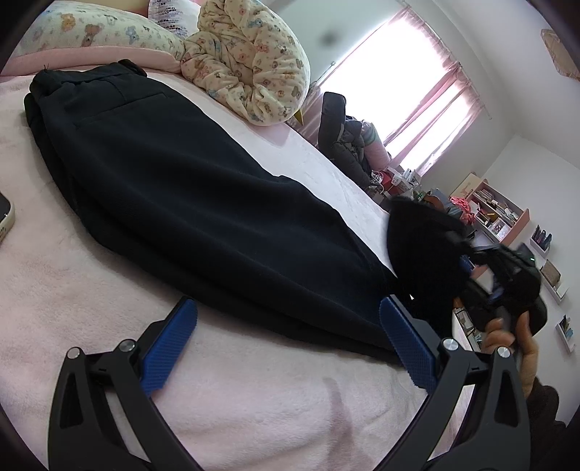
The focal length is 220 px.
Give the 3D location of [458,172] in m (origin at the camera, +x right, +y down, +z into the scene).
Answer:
(2.428, -0.929, 2.413)

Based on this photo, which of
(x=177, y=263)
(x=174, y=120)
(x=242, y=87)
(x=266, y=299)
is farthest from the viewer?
(x=242, y=87)

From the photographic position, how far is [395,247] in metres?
0.281

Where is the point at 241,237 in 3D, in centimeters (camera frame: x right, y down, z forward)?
(-3.7, 0.0, 17.3)

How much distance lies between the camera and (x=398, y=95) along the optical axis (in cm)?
188.2

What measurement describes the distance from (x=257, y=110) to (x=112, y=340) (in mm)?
606

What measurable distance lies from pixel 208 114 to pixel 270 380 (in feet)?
1.528

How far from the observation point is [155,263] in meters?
0.106

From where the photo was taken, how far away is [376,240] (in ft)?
2.047

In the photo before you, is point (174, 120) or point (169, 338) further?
point (174, 120)

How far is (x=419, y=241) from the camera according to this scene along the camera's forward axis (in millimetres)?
252

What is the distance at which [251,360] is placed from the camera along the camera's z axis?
113 mm

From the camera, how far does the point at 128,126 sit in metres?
0.129

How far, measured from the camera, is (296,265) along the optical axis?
19.9 cm

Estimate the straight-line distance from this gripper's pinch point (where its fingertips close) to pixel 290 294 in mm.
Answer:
12

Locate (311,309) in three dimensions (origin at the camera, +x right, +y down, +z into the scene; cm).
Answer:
(1.5, 5.0, 14.8)

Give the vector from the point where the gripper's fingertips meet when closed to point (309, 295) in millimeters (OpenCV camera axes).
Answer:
(14, 6, 18)

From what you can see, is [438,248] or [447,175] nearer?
[438,248]

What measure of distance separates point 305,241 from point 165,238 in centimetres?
16.1

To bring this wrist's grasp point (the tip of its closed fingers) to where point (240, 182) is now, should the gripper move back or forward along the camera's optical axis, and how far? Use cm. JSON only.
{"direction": "forward", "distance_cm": 6.8}

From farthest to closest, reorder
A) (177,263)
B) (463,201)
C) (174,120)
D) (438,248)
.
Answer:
(463,201)
(438,248)
(174,120)
(177,263)

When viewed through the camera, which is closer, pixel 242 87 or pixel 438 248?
pixel 438 248

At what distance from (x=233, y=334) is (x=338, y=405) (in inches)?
3.57

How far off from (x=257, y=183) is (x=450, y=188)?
11.078 ft

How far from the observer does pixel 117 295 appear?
0.277ft

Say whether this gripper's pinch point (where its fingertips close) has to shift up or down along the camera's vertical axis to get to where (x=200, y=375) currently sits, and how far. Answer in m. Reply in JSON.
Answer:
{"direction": "down", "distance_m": 0.032}

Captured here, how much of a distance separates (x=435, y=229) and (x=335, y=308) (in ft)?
0.580
